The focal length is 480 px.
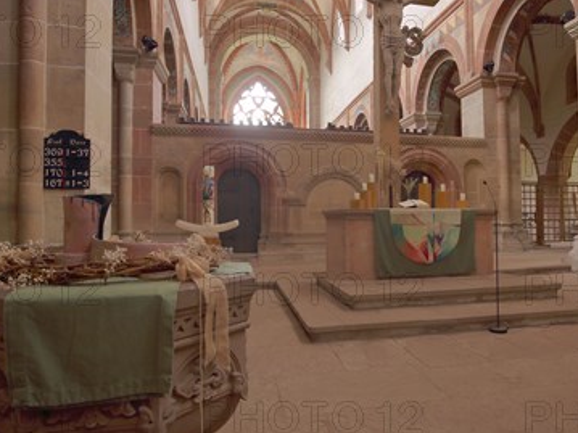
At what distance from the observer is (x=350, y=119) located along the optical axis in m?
22.1

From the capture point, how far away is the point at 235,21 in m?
28.7

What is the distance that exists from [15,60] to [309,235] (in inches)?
251

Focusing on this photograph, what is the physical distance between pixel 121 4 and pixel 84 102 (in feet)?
15.4

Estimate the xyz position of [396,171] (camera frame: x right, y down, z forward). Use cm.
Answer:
(151, -63, 645)

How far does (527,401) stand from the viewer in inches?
101

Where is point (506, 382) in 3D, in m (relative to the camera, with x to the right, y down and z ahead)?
(1.40, 1.07, 2.91)

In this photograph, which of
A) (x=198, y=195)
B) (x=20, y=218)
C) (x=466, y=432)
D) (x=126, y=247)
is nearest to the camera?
(x=126, y=247)

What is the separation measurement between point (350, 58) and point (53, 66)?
18.4 meters

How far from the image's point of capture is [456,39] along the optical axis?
40.2 ft

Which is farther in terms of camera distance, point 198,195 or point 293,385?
point 198,195

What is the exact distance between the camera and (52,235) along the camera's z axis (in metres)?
5.62

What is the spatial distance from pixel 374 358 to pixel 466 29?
10.7 m

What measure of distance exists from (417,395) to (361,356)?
0.87m

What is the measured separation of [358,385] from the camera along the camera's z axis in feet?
9.92

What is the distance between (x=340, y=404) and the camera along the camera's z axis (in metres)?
2.73

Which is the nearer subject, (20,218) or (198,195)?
(20,218)

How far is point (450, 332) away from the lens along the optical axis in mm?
4208

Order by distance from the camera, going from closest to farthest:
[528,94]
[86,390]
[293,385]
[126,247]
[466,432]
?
[86,390] → [126,247] → [466,432] → [293,385] → [528,94]

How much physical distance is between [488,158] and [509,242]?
2126mm

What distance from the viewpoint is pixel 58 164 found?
5.56 m

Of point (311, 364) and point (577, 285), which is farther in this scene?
point (577, 285)

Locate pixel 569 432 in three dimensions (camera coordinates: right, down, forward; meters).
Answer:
(1.41, 1.09, 2.23)
